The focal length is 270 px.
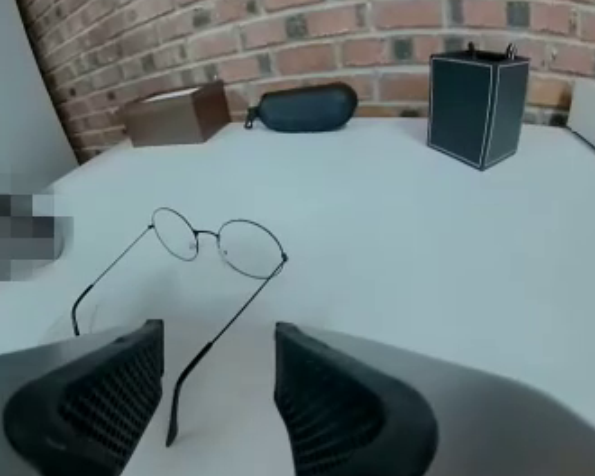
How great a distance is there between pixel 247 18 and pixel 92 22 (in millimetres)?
437

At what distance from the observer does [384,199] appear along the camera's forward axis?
0.283m

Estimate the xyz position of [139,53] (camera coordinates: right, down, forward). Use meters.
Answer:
(-0.346, -0.428, 0.464)

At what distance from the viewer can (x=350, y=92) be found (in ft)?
1.265

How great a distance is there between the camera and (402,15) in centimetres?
35.5

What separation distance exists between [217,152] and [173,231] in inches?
7.87

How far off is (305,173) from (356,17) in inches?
11.53

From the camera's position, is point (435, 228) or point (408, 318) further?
point (435, 228)

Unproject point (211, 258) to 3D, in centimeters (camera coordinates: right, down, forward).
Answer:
(-7.6, 2.0, 23.8)

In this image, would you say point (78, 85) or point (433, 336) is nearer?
point (433, 336)

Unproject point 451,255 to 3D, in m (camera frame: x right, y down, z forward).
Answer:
(0.124, 0.016, 0.221)

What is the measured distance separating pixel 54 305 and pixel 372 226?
309 mm

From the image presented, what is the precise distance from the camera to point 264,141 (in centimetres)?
42.8

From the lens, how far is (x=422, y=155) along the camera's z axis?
34.2cm

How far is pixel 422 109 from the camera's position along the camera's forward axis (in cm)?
45.1

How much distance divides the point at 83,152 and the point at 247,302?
950 millimetres

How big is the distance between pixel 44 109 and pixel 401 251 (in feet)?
3.082

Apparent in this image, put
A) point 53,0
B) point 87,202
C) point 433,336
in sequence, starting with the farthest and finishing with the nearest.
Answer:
point 53,0, point 87,202, point 433,336

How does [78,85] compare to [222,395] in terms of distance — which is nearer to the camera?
[222,395]

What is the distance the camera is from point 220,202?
30.3cm

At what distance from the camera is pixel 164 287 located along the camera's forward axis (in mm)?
215

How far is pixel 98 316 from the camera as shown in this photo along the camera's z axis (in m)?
0.190

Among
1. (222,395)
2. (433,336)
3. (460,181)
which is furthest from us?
(460,181)
